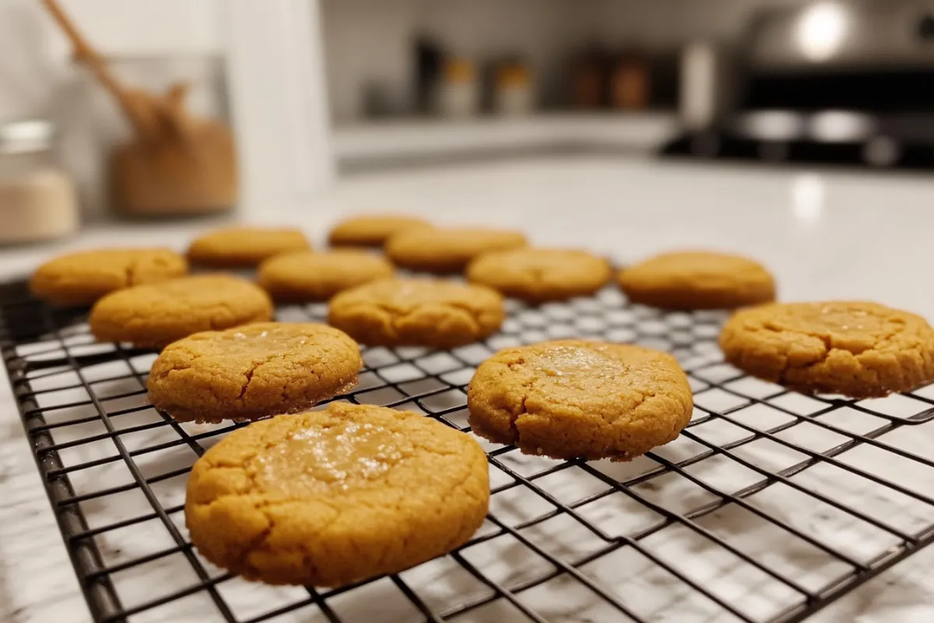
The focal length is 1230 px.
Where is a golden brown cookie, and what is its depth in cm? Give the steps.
Position in the image: (336, 496)
Edge pixels: (185, 513), (487, 479)
Size in pixels = √((487 − 185)² + (513 − 479)²) = 304 px
Real size ≈ 6.8 cm
Distance from the camera = focal length × real size / size in pixels = 1230 × 6.8 / 304 = 27.5 cm
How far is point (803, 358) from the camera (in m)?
0.306
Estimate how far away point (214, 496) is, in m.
0.275
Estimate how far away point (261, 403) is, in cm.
29.9
